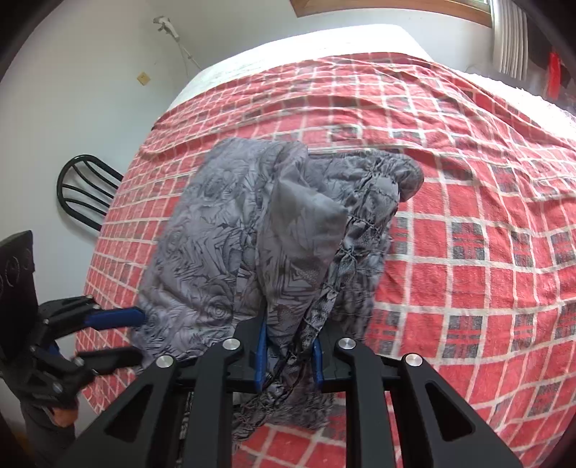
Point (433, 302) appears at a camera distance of 6.9 in.
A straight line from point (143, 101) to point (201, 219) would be 62.2 in long.
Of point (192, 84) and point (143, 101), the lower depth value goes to point (192, 84).
